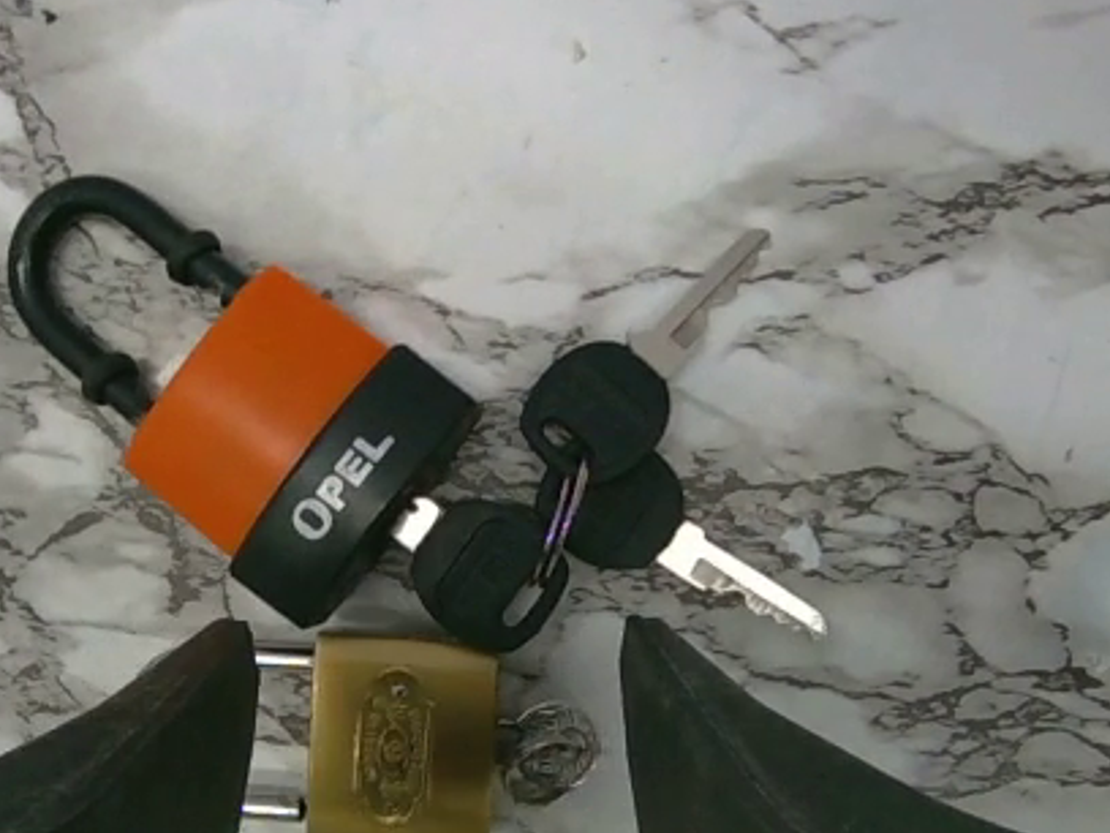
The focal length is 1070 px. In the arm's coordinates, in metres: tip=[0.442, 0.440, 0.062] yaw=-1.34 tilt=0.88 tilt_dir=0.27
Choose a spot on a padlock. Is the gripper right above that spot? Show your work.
Padlock: at (295, 431)
Spot straight below the gripper: (451, 630)
Error right in the image ~ -0.023 m
Error up in the image ~ 0.032 m
Image right, in the arm's axes = (cos(yaw), sin(yaw)) = (cos(-1.34), sin(-1.34)) = (0.229, -0.973)
Image up, in the arm's axes = (-sin(yaw), cos(yaw)) = (0.973, 0.229)
Move = error right * image right + error up * image up = -0.023 * (0.229, -0.973) + 0.032 * (0.973, 0.229) = (0.026, 0.030) m
Target = tip + move = (0.442, 0.440) + (0.026, 0.030) = (0.468, 0.470) m
Distance to move = sqrt(0.026**2 + 0.030**2) = 0.040 m
Lined up (within 0.02 m)? 0.040 >= 0.02, so no
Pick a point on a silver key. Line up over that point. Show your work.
Silver key: at (665, 344)
Spot straight below the gripper: (451, 630)
Error right in the image ~ 0.036 m
Error up in the image ~ 0.047 m
Image right, in the arm's axes = (cos(yaw), sin(yaw)) = (cos(-1.34), sin(-1.34)) = (0.229, -0.973)
Image up, in the arm's axes = (-sin(yaw), cos(yaw)) = (0.973, 0.229)
Move = error right * image right + error up * image up = 0.036 * (0.229, -0.973) + 0.047 * (0.973, 0.229) = (0.054, -0.024) m
Target = tip + move = (0.442, 0.440) + (0.054, -0.024) = (0.496, 0.416) m
Distance to move = sqrt(0.054**2 + (-0.024)**2) = 0.059 m
Lined up before the move (within 0.02 m)? 0.059 >= 0.02, so no
